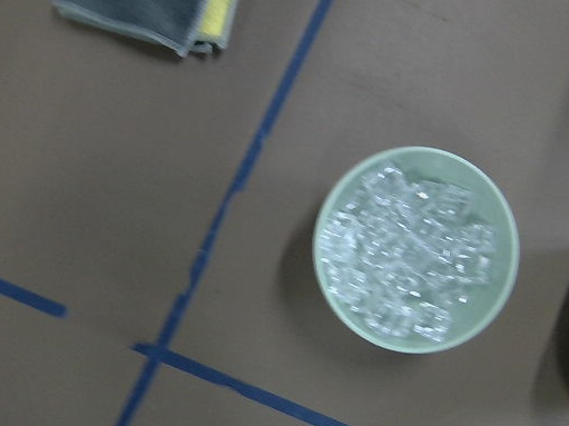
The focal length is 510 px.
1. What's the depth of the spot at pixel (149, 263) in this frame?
375 mm.
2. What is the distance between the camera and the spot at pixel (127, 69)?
Its depth is about 386 mm.
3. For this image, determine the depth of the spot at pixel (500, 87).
413 mm.
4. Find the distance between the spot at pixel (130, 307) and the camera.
Its depth is about 371 mm.
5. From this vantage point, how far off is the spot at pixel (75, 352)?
It's about 365 mm away.
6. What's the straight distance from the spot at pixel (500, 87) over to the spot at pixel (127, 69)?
About 291 mm apart.
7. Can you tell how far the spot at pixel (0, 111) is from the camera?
Roughly 374 mm from the viewpoint.
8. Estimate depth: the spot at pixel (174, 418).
367 mm or so.
